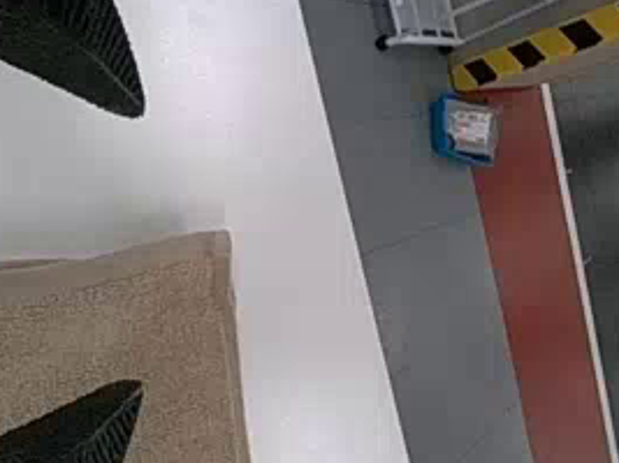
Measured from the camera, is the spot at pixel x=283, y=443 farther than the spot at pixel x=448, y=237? no
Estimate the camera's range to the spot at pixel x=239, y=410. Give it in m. 0.30 meters
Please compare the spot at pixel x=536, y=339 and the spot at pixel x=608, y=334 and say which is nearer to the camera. the spot at pixel x=536, y=339
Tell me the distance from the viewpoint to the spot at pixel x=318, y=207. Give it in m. 0.37 meters
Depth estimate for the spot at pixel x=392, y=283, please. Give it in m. 1.61 meters
